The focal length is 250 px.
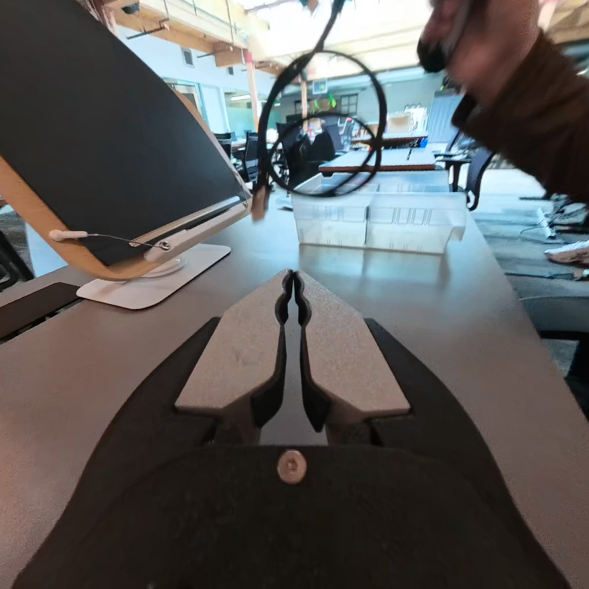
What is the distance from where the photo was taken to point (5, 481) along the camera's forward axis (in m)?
0.18

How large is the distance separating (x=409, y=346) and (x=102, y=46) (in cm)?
57.6

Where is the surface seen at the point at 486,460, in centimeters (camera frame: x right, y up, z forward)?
(4.2, -3.7, 5.4)

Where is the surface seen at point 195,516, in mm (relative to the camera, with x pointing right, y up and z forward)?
(-17, -39, 43)

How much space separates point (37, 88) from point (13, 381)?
301 mm

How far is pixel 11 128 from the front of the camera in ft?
0.72

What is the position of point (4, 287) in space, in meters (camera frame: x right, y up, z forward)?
(-1.549, 0.037, 1.319)

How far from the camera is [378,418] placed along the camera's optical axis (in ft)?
0.21

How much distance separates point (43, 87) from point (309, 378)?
0.41 metres

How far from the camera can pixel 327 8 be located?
362.4 centimetres

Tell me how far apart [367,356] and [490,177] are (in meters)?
5.98

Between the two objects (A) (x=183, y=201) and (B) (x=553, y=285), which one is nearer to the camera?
(A) (x=183, y=201)

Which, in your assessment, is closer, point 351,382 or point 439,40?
point 351,382

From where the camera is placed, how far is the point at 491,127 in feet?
0.97

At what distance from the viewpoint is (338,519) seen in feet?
0.14

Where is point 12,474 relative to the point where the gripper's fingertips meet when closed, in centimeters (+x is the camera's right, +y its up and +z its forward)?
(-20.4, -14.5, 2.7)

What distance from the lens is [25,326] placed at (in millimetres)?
335

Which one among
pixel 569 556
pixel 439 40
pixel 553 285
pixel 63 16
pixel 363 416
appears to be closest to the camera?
pixel 363 416

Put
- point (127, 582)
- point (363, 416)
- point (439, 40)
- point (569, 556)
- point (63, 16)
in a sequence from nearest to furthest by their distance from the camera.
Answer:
point (127, 582), point (363, 416), point (569, 556), point (439, 40), point (63, 16)

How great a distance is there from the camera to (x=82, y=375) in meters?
0.25

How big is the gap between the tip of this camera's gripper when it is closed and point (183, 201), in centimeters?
26.4

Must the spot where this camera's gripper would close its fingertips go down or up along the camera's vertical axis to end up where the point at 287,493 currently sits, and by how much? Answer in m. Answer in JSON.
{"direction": "down", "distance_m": 0.052}

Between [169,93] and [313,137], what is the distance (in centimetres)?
207.9

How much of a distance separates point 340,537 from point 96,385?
0.943 feet

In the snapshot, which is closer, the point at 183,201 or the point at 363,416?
the point at 363,416

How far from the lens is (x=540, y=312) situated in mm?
373

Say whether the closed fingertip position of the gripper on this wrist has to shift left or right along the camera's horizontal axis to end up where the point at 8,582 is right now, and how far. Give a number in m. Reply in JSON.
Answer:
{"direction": "left", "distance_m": 0.155}
